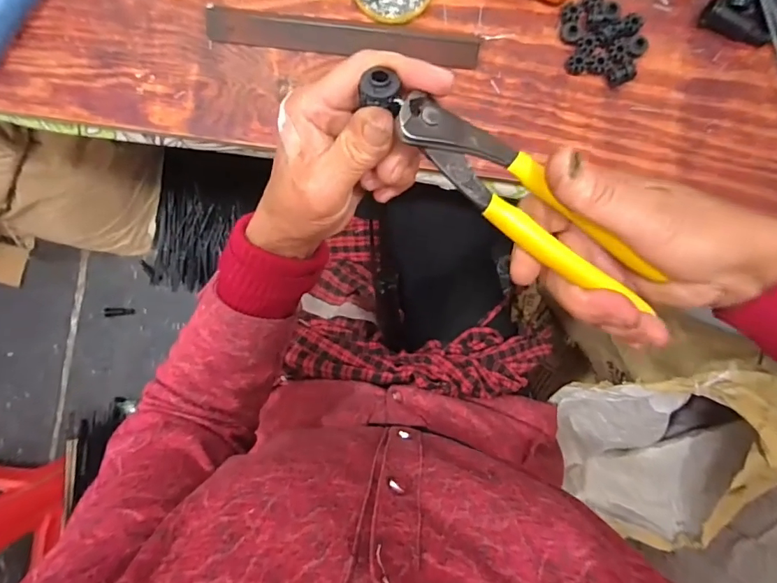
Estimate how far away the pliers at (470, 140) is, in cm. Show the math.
Edge pixels: (407, 93), (652, 313)
True span parallel to the image plane ≈ 16.4 cm
Span in the image = √((652 - 407)² + (313 - 93)²) = 329 px
Focal length ≈ 470 px
Distance = focal length · true span / span in the image = 470 · 16.4 / 329 = 23.4 cm
